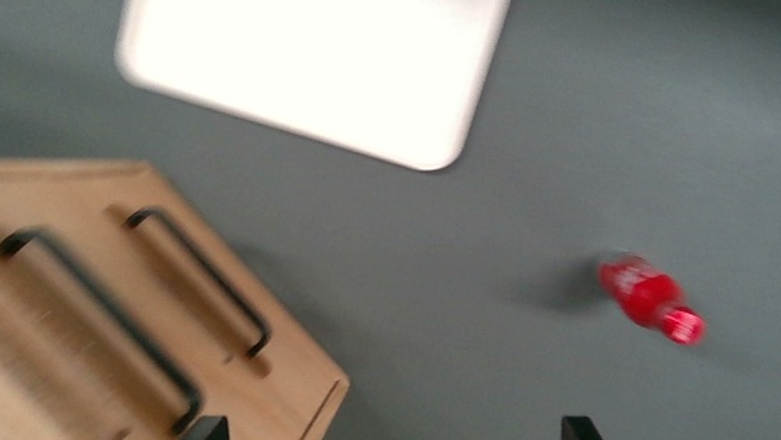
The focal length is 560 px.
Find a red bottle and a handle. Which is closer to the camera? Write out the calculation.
Red bottle: at (648, 296), depth ≈ 48.7 cm
Handle: at (24, 237), depth ≈ 37.2 cm
Depths: 37.2 < 48.7
Closer to the camera: handle
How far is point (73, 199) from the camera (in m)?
0.478
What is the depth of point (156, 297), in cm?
47.5
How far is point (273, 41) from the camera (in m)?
0.600
